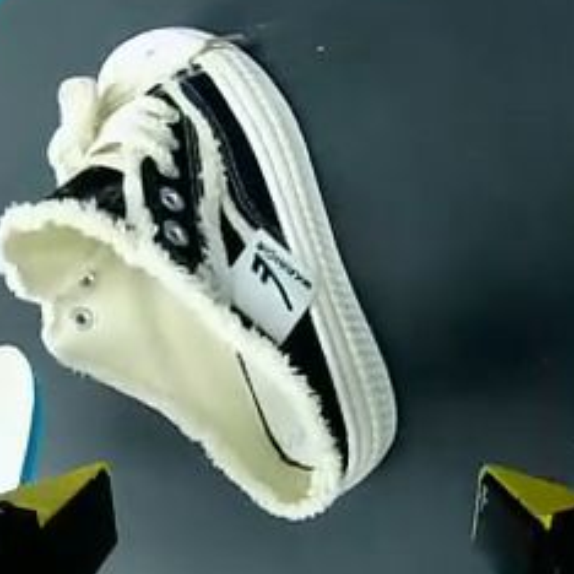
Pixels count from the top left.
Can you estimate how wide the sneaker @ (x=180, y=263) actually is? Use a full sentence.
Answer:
The width of the sneaker @ (x=180, y=263) is 13.1 cm.
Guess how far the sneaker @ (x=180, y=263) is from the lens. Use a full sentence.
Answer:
Seen from the camera, the sneaker @ (x=180, y=263) lies at a depth of 17.1 cm.
